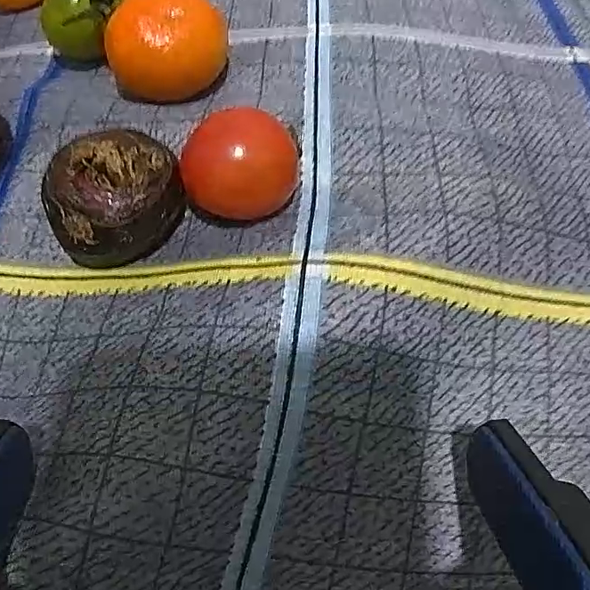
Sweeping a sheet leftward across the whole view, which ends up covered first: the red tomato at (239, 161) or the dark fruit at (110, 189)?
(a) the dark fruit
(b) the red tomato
b
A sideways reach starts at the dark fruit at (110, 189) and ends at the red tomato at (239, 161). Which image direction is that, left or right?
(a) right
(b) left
a
